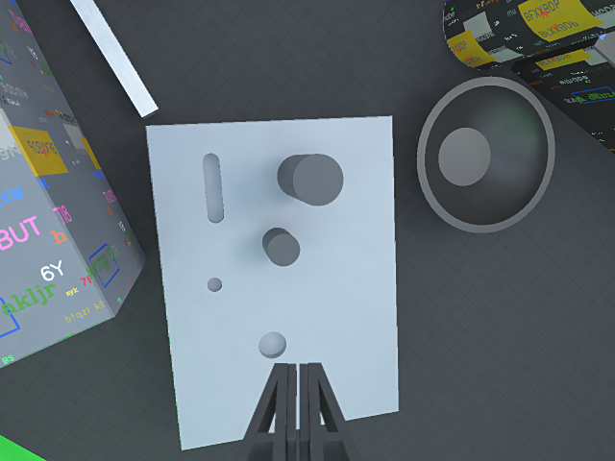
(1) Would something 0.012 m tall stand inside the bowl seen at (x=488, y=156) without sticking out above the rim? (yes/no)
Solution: Yes
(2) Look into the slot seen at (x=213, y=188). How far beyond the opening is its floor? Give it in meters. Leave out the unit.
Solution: 0.005
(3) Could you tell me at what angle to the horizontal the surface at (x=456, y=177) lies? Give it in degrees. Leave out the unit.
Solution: 0
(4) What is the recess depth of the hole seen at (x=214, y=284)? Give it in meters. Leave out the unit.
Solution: 0.004
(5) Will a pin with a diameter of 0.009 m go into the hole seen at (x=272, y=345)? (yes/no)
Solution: Yes
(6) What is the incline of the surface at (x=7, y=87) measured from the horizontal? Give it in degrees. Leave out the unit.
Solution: 90
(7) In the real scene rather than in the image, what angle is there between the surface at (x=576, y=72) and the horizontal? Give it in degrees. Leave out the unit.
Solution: 90
